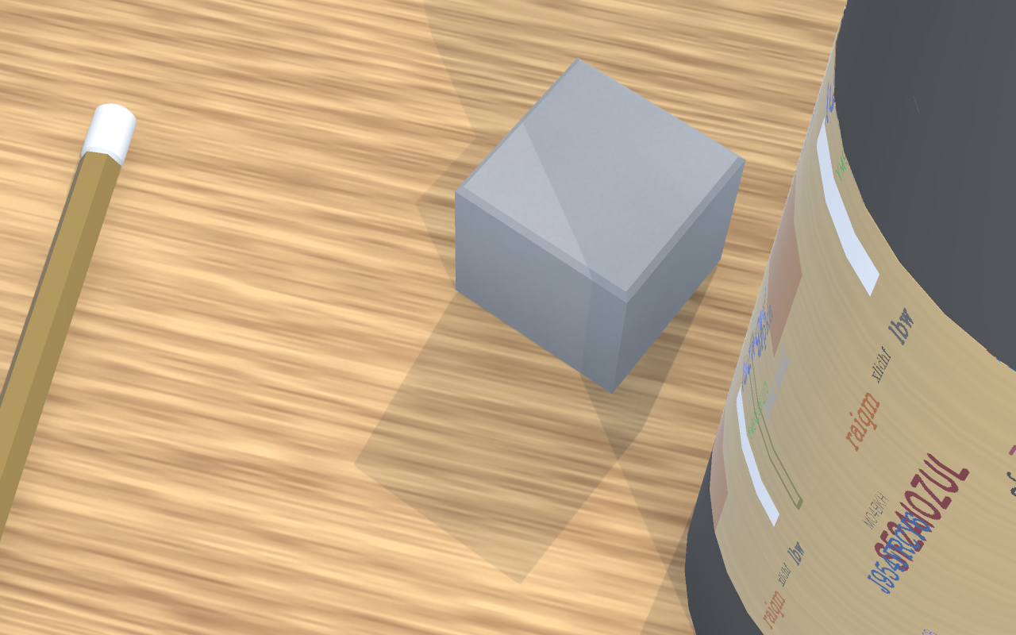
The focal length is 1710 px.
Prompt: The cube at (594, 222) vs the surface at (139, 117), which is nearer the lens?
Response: The cube at (594, 222).

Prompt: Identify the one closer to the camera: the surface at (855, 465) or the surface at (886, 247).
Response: The surface at (886, 247).

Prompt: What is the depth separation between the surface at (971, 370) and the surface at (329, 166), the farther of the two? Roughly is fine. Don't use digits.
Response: Nineteen centimetres.

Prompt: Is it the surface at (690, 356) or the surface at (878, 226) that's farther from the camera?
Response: The surface at (690, 356).

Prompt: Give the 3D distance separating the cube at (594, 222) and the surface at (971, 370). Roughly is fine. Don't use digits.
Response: Fourteen centimetres.

